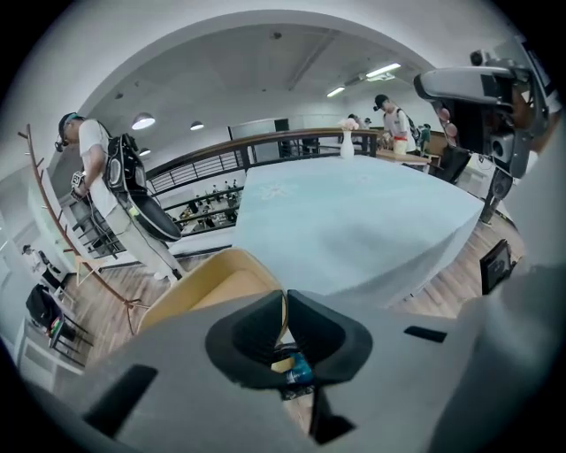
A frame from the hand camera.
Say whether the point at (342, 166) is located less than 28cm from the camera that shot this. nope
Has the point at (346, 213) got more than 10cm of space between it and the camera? yep
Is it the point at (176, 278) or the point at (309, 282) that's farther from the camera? point at (176, 278)
